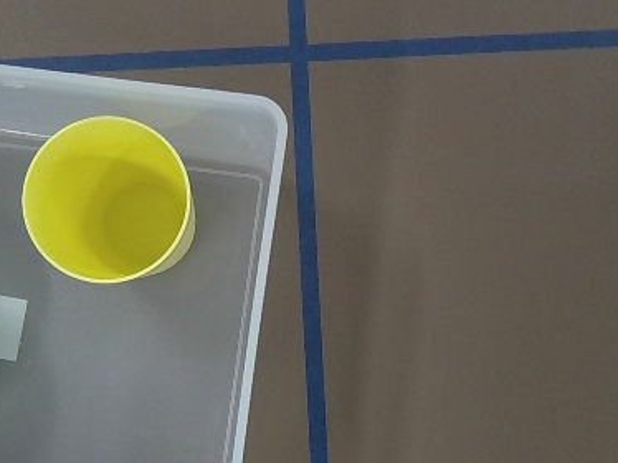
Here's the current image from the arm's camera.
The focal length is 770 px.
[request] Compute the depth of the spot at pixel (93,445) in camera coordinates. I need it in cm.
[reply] I'd say 41.9 cm.
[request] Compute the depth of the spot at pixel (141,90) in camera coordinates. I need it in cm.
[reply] I'd say 34.0 cm.
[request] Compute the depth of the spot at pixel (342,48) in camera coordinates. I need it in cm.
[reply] I'd say 44.8 cm.
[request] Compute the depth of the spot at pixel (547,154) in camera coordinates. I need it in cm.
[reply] I'd say 43.9 cm.
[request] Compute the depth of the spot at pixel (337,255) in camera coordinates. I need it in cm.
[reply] I'd say 43.2 cm.
